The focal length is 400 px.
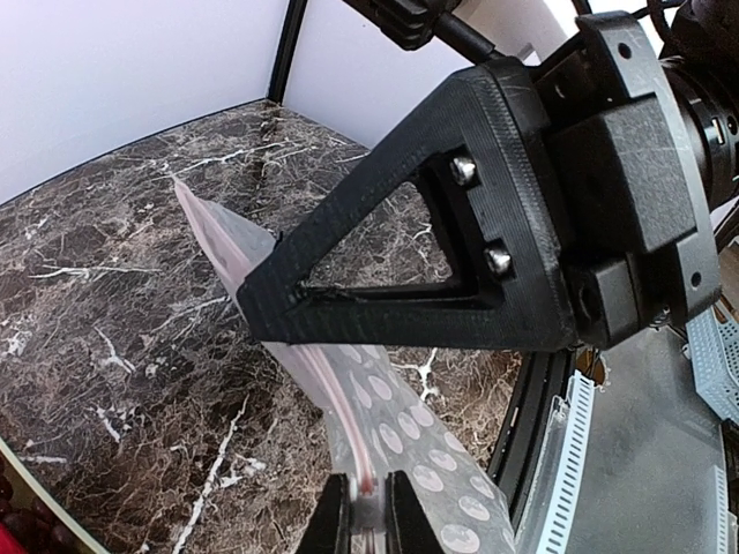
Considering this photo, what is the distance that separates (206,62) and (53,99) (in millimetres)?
320

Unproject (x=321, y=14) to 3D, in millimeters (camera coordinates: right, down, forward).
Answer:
(-86, -591, 749)

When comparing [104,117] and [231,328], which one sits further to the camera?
[104,117]

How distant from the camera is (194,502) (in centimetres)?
27.0

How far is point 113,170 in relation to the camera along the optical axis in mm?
519

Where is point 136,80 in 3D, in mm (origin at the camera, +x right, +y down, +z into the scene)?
(-376, -334, 537)

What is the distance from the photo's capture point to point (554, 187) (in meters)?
0.079

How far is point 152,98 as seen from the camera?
592 millimetres

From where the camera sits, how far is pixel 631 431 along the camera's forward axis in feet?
1.477

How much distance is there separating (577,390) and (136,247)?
60.9cm

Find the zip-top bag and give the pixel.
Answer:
(404, 433)

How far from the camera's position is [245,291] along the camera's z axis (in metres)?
0.104

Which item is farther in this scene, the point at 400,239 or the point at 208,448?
the point at 400,239

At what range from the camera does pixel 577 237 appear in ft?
0.259

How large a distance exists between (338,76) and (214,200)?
469 millimetres

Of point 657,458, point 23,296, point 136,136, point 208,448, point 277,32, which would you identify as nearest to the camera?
point 208,448

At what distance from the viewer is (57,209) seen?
0.431m

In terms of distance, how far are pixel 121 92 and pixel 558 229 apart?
2.270 ft
